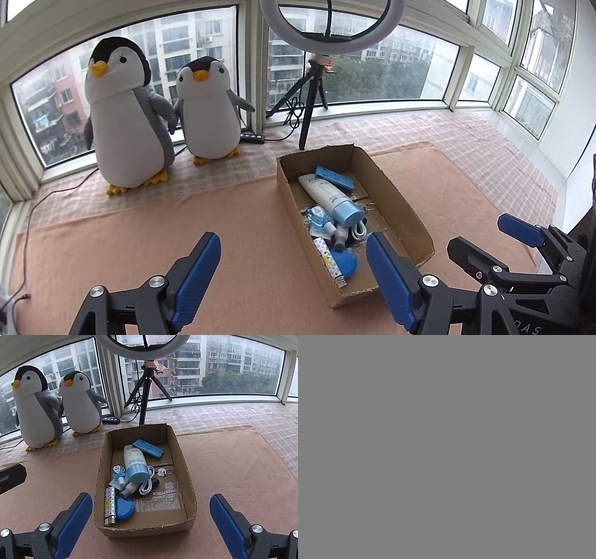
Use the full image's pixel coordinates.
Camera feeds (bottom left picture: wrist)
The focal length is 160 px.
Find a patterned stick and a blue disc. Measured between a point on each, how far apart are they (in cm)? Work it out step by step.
Patterned stick: pixel (110, 502), depth ~ 28.4 cm
Blue disc: pixel (124, 509), depth ~ 28.3 cm
Gap in the image plane ~ 2.9 cm
Depth gap = 28.4 - 28.3 = 0.1 cm
Straight-line distance = sqrt(gap in the image plane**2 + depth gap**2) = sqrt(2.9**2 + 0.1**2) = 2.9 cm
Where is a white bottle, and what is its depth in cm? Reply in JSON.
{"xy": [135, 462], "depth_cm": 33.0}
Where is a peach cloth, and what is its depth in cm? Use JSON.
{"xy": [240, 467], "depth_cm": 35.5}
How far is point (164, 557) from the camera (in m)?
0.23
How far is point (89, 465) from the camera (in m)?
0.41
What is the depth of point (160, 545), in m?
0.25
